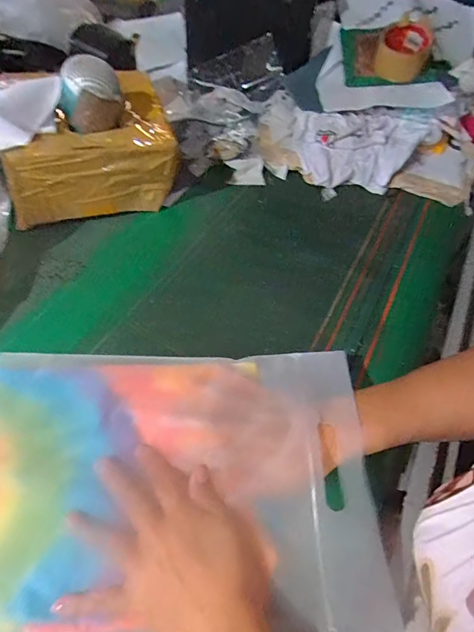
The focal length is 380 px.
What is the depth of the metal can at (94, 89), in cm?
50.0
